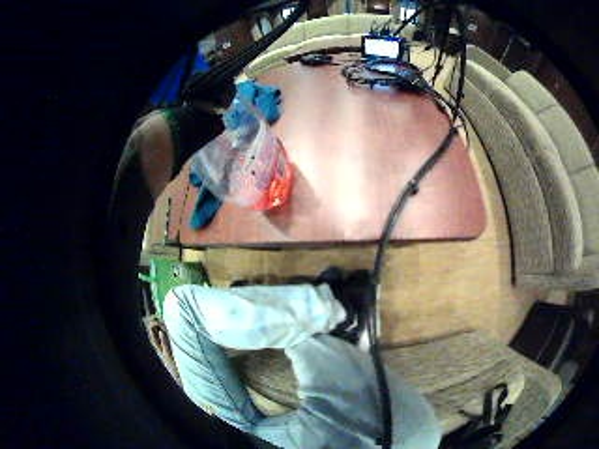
Pixel (x=257, y=184) or pixel (x=336, y=135): which one is nearer the camera?
pixel (x=257, y=184)

Pixel (x=244, y=240) or pixel (x=354, y=240): which one is nearer the camera?
pixel (x=354, y=240)

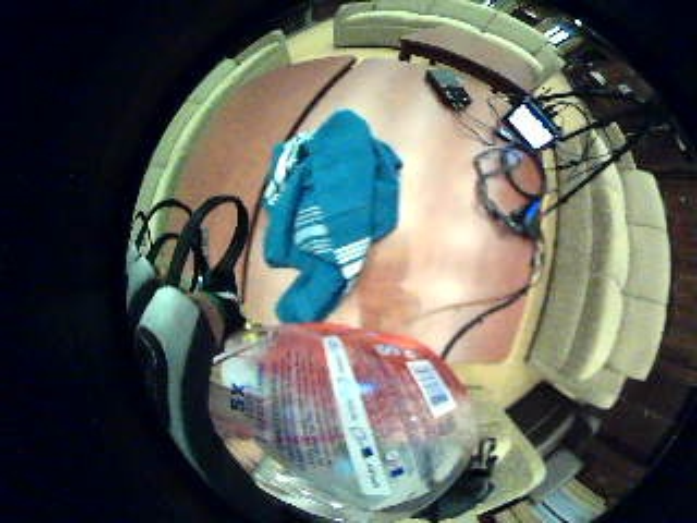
Pixel (x=399, y=260) or pixel (x=308, y=216): which one is nearer the camera?
pixel (x=308, y=216)

Pixel (x=445, y=308) or pixel (x=299, y=173): which one is nearer the camera?
pixel (x=299, y=173)

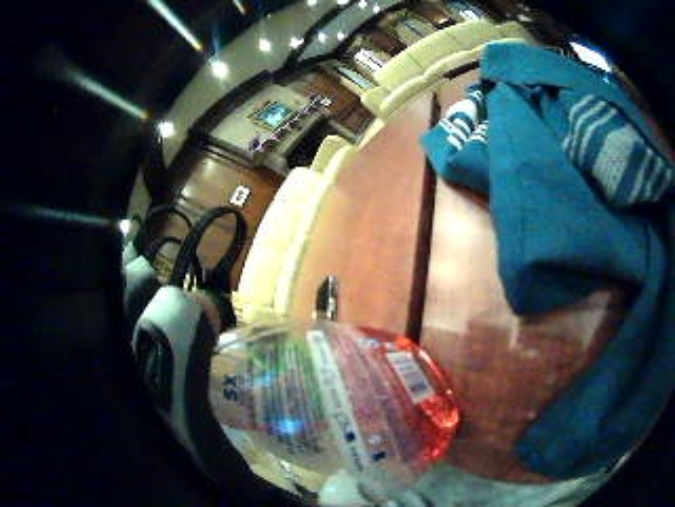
Pixel (x=431, y=159) or pixel (x=418, y=309): which one is nearer the camera?
pixel (x=418, y=309)

Pixel (x=469, y=349) or pixel (x=460, y=256): which one is nearer the camera?
pixel (x=469, y=349)

